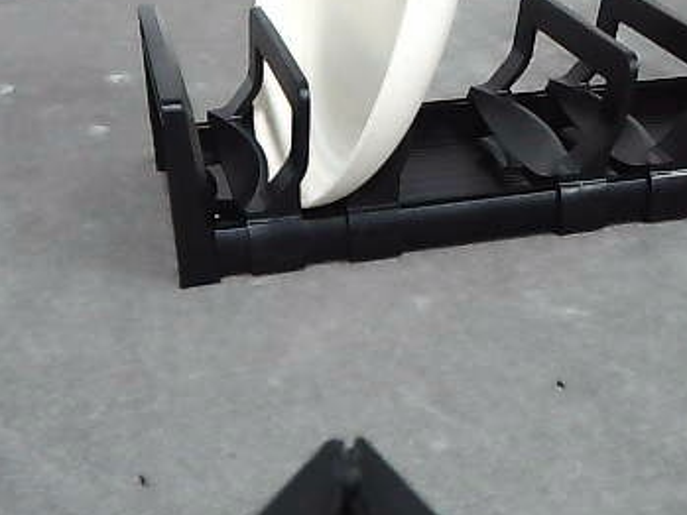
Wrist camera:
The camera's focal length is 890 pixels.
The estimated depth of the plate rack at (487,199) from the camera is 38 centimetres.
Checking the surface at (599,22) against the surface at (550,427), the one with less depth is the surface at (550,427).
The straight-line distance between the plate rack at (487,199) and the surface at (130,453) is 19 centimetres.
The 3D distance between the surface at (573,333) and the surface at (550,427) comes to 5 centimetres.
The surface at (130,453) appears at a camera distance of 28 centimetres.
